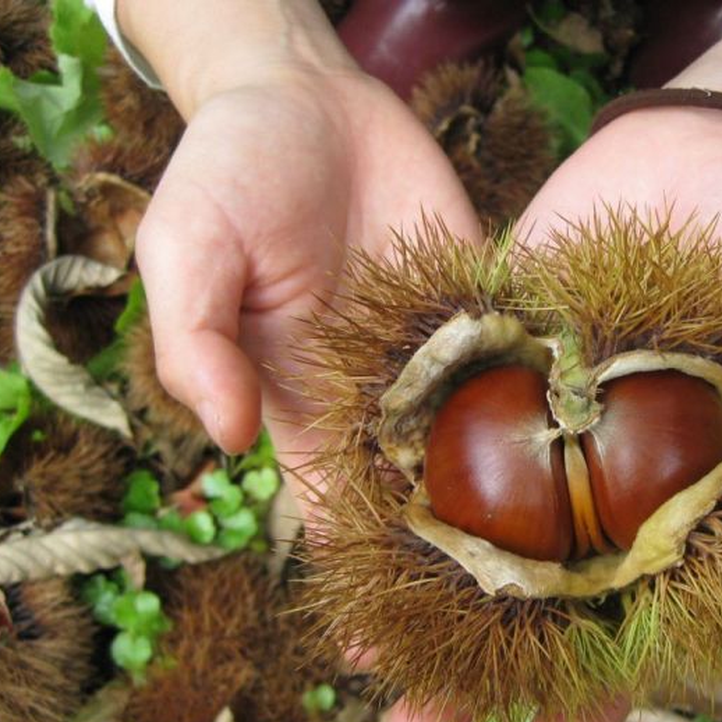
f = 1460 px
the glossy brown chestnut at x=501, y=464_width (cm): 2.5
